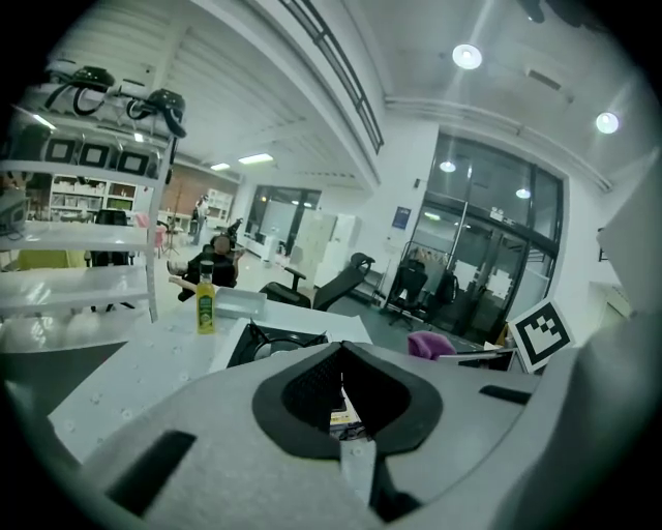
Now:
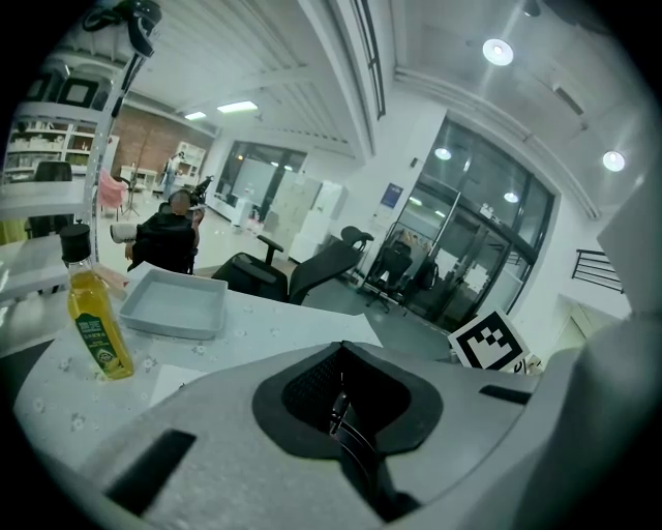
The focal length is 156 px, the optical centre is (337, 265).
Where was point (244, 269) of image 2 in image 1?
[274, 291]
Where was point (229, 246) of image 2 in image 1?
[261, 278]
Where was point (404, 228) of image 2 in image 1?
[418, 246]
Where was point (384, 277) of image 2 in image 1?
[403, 296]
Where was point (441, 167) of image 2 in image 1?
[445, 181]
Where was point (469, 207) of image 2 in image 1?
[478, 214]
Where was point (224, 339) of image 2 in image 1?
[264, 321]
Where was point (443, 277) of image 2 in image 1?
[464, 289]
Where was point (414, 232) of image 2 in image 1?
[428, 248]
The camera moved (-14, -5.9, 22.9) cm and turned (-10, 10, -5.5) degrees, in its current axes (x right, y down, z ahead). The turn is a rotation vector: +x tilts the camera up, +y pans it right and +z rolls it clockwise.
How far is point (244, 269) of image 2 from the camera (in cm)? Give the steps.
Same point in image 1: (274, 291)
Lens distortion: too large to triangulate
Depth ≈ 68.3 cm
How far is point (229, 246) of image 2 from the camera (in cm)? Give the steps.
Same point in image 1: (261, 278)
Lens distortion: too large to triangulate
Depth ≈ 255.6 cm
